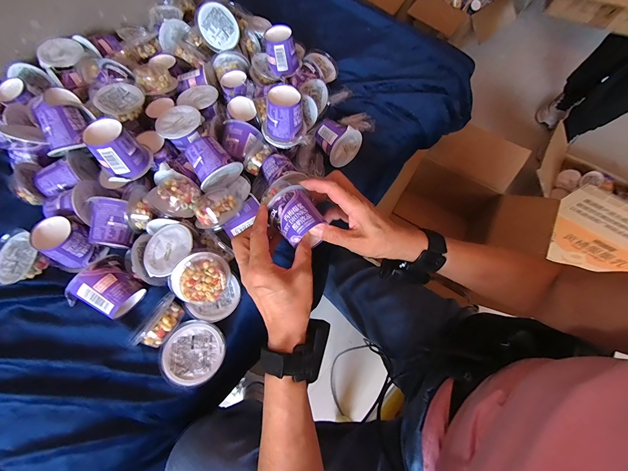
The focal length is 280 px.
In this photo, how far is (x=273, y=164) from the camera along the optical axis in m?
0.425

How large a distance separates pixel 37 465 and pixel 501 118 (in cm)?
175.8

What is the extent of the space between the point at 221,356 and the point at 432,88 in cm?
63.7

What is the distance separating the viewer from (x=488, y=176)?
0.875 metres

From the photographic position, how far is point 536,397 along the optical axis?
257 mm

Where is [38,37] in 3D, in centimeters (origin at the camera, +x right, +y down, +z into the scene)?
(-48.5, -34.7, 48.5)

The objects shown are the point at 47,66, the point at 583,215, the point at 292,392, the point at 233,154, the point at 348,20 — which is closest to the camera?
the point at 292,392

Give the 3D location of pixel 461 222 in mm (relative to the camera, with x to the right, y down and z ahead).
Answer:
(543, -50, 1024)

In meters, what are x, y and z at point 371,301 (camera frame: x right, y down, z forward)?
(0.119, 0.138, 0.576)

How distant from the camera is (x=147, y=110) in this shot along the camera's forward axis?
1.463 feet

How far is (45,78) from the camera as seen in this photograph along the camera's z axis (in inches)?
19.33

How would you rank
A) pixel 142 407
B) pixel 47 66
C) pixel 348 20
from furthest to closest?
1. pixel 348 20
2. pixel 47 66
3. pixel 142 407

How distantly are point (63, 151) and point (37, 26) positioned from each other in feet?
0.902

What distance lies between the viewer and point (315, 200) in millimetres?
388

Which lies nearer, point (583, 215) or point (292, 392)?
point (292, 392)

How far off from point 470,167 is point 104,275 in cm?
96.4

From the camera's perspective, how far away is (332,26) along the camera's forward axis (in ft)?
2.218

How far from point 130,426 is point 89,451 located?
42mm

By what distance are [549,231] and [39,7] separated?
1.179 m

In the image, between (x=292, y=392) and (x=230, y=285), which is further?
(x=230, y=285)

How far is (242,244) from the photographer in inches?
12.45

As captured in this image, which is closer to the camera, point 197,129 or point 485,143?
point 197,129

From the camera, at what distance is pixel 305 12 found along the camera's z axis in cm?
69.6
